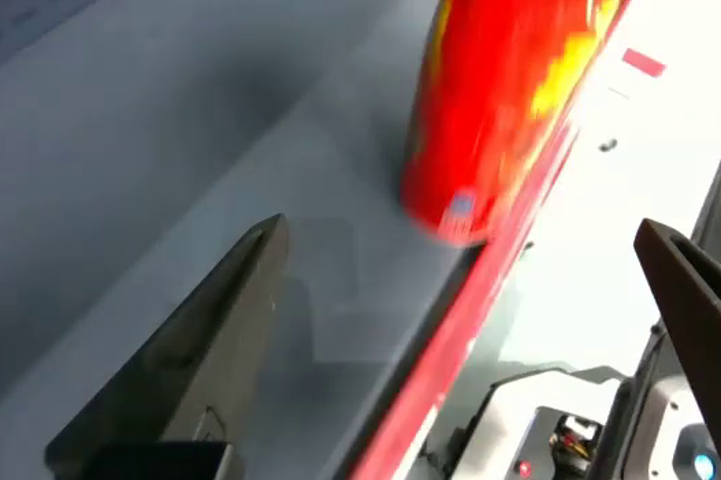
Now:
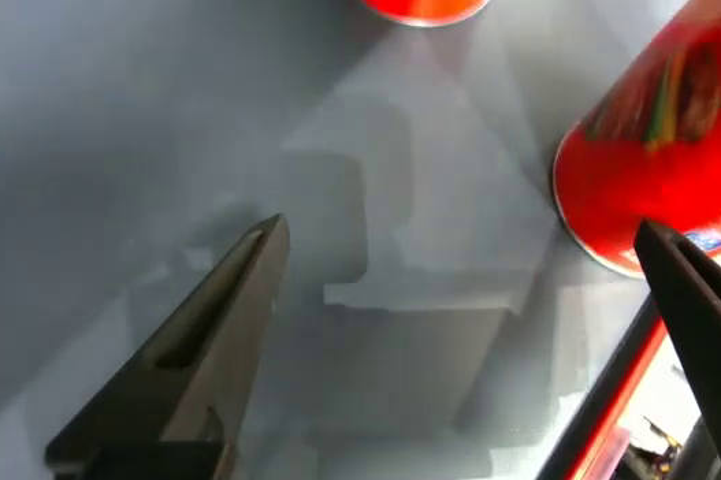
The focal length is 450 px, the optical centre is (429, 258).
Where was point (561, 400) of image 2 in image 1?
[421, 302]
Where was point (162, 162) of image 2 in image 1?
[154, 187]
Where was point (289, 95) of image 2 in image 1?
[234, 141]
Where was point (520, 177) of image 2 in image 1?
[387, 175]
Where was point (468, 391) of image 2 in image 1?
[360, 302]
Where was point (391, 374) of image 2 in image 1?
[309, 296]
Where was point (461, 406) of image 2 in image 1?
[356, 311]
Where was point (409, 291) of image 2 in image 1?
[318, 248]
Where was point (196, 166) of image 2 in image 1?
[176, 188]
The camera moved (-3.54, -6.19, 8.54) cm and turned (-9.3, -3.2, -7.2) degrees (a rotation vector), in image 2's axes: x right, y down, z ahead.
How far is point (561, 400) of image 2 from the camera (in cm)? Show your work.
Same point in image 1: (421, 302)
Lens distortion: small
With the camera's turn undone = (421, 302) rotated by (9.3, 3.2, 7.2) degrees = (445, 229)
Shift in y = 229 − 400 = -171 px
Pixels from centre = 229 − 258 = -29 px
Depth = (focal length × move down − pixels from centre × move ahead) ÷ shift = (450 × (-6.19) − (-29) × 8.54) ÷ (-171) = (-2785.5 − (-247.66)) ÷ (-171) = -2537.84 ÷ (-171) = 14.8 cm
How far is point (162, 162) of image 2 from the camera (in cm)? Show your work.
Same point in image 1: (154, 187)
Lens distortion: small
With the camera's turn undone = (154, 187) rotated by (9.3, 3.2, 7.2) degrees = (192, 80)
Shift in y = 80 − 162 = -82 px
Pixels from centre = 80 − 258 = -178 px
Depth = (focal length × move down − pixels from centre × move ahead) ÷ shift = (450 × (-6.19) − (-178) × 8.54) ÷ (-82) = (-2785.5 − (-1520.12)) ÷ (-82) = -1265.38 ÷ (-82) = 15.4 cm
